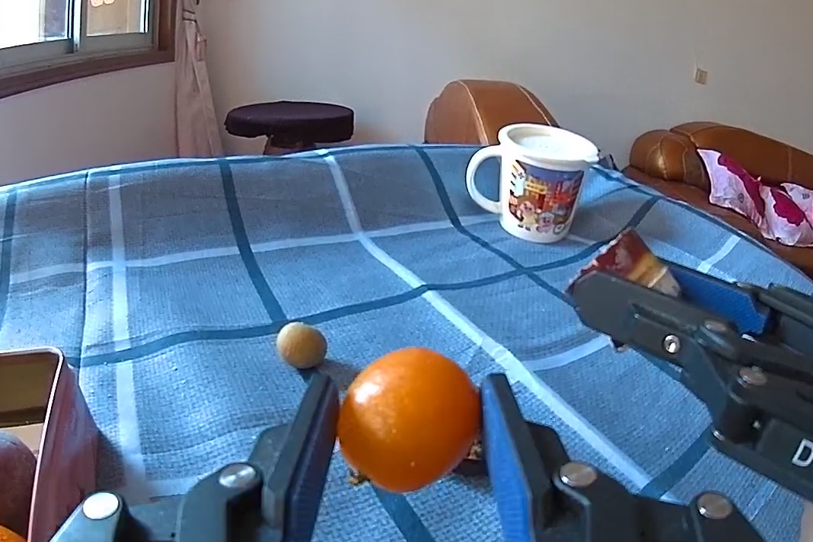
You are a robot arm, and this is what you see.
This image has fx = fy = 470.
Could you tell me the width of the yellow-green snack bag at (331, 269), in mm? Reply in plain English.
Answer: No yellow-green snack bag in view, so I can't say.
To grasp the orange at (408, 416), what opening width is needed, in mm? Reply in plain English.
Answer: The orange at (408, 416) is approximately 38 mm in width.
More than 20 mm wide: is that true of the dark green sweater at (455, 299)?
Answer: I'd need a view that shows the dark green sweater, and this one doesn't.
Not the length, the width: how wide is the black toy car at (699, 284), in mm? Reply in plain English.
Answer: I'd need a view that shows the black toy car, and this one doesn't.
